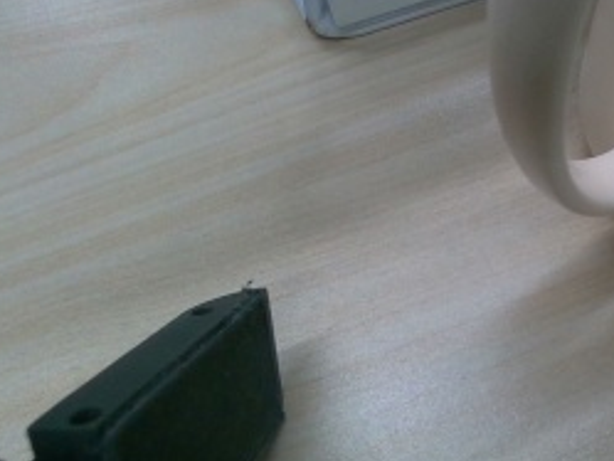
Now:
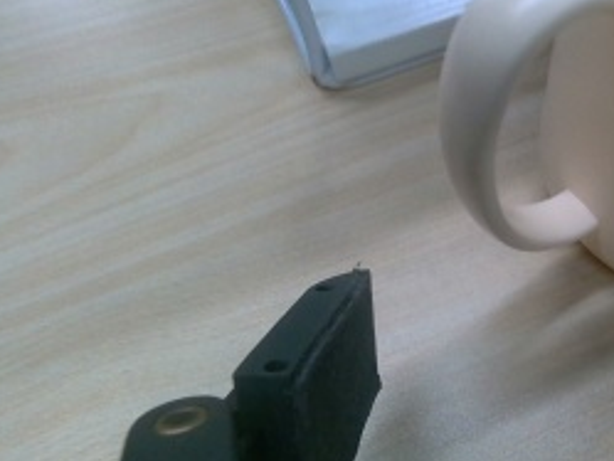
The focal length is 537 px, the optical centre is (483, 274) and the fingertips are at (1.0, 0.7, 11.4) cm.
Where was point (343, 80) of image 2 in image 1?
[345, 26]
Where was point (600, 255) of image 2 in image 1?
out of view
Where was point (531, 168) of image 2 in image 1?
[574, 125]
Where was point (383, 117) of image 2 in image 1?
[391, 70]
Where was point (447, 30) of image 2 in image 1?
out of view
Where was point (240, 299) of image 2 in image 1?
[218, 280]
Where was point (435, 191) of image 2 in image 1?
[454, 154]
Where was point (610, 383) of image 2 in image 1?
out of view
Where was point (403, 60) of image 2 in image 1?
[417, 3]
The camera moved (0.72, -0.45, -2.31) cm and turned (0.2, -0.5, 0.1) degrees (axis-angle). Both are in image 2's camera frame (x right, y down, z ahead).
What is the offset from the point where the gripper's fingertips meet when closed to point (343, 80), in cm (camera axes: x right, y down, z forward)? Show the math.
Match in image 1: (345, 26)
Lens distortion: small
Corrected for the turn = (345, 26) rotated by (-0.2, 0.5, -0.1) degrees = (350, 29)
Shift in y = 29 - 80 = -51 px
Pixels from centre = 29 - 274 = -245 px
Depth = (focal length * move down - pixels from centre * move ahead) / shift = (537 * (-0.45) - (-245) * (-2.31)) / (-51) = (-241.65 - 565.95) / (-51) = -807.6 / (-51) = 15.8 cm
Right of the camera = (x - centre x) * depth / focal length = (343 - 483) * 15.8 / 537 = -4.1 cm
Down from the camera = (y - centre y) * depth / focal length = (80 - 274) * 15.8 / 537 = -5.7 cm
From the fingertips = (right, down, depth) - fingertips = (-4.1, -5.7, 15.8) - (1.0, 0.7, 11.4) = (-5.1, -6.4, 4.4) cm
Between the fingers? no
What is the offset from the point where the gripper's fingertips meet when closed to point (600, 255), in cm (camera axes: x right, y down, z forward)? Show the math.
Match in image 1: out of view, so can't triangulate
Depth ≈ 12.9 cm
Right of the camera = (x - centre x) * depth / focal length = (600 - 483) * 12.9 / 537 = 2.8 cm
Down from the camera = (y - centre y) * depth / focal length = (255 - 274) * 12.9 / 537 = -0.5 cm
From the fingertips = (right, down, depth) - fingertips = (2.8, -0.5, 12.9) - (1.0, 0.7, 11.4) = (1.8, -1.2, 1.5) cm
Between the fingers? no
